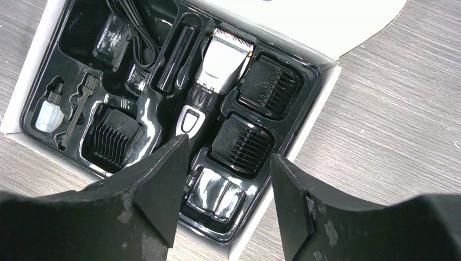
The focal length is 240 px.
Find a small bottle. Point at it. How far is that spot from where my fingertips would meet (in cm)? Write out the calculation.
Where the fingertips would meet: pixel (226, 158), depth ≈ 14.9 cm
Small bottle: pixel (50, 117), depth ≈ 24.1 cm
Ahead = object depth - fingertip depth = 24.1 - 14.9 = 9.2 cm
Right of the fingertips ≈ -18.5 cm
Down from the fingertips ≈ -3.2 cm
Straight-line distance = sqrt(ahead^2 + right^2 + down^2) = sqrt(9.2^2 + (-18.5)^2 + (-3.2)^2) = 20.9 cm
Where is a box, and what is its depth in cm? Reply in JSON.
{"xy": [327, 26], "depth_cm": 19.3}
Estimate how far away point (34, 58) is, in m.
0.229
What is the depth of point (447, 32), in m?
0.240
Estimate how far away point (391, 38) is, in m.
0.247
